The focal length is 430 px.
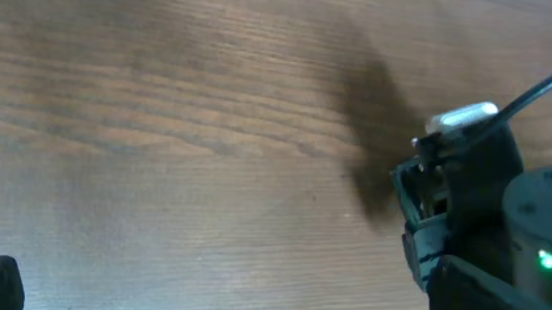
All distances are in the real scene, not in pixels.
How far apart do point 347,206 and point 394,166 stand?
0.228ft

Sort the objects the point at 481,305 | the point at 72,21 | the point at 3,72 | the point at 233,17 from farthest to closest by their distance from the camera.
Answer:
the point at 233,17
the point at 72,21
the point at 3,72
the point at 481,305

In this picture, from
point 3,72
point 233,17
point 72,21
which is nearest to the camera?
point 3,72

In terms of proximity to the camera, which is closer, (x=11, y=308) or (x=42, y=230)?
(x=11, y=308)

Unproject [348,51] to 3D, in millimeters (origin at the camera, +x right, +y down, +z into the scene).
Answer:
(70, -102, 429)

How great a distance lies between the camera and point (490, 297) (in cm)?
8.3

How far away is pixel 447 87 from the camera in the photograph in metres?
0.48

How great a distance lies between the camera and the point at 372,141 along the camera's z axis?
1.409 ft

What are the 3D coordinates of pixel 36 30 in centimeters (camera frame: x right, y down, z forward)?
(-18.1, -9.4, 29.8)

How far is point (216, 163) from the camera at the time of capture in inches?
13.89

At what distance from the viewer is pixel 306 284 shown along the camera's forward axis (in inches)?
14.91

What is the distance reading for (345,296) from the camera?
39.5cm

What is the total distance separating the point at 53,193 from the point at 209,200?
0.12 metres

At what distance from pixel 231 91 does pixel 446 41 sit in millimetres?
268

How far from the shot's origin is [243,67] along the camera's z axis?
374mm

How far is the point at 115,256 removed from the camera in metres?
0.31

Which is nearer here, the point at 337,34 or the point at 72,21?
the point at 72,21

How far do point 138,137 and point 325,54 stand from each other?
19.7cm

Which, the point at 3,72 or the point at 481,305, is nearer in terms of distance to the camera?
the point at 481,305

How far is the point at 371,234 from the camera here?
1.363ft

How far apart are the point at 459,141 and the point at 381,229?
150mm

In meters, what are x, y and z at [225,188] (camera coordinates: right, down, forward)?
(-0.043, 0.028, 0.354)

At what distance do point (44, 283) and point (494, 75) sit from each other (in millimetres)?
509
